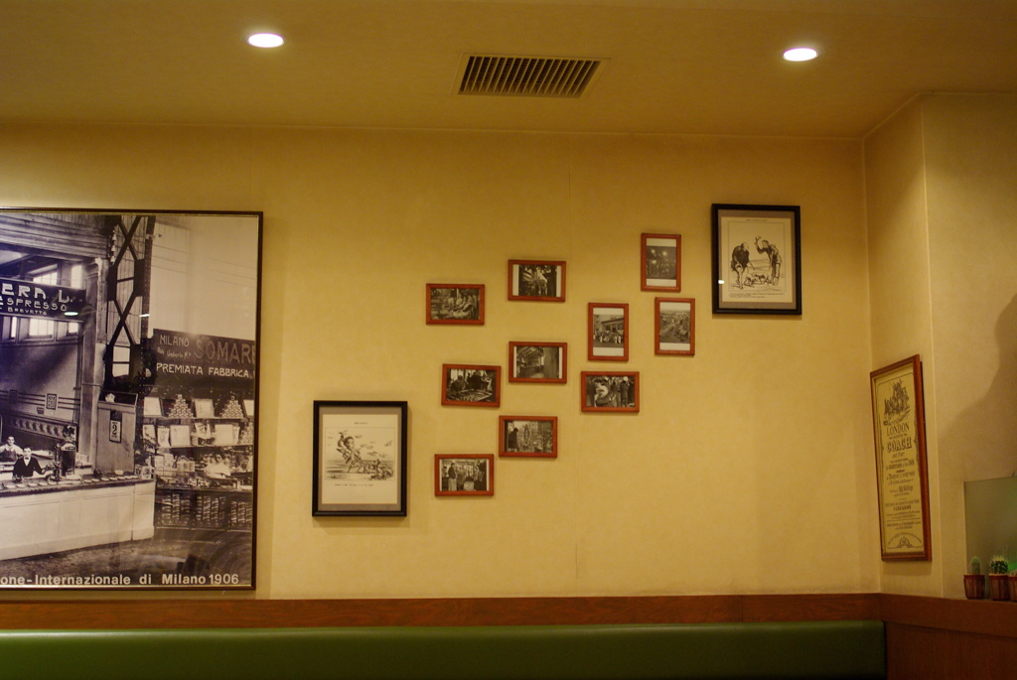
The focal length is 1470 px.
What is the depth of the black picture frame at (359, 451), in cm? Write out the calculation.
Edges: (359, 401), (359, 516)
True span ≈ 33.7 cm
Apparent span = 516 - 401 = 115 px
Depth = focal length × true span / apparent span = 1470 × 33.7 / 115 = 430.8 cm
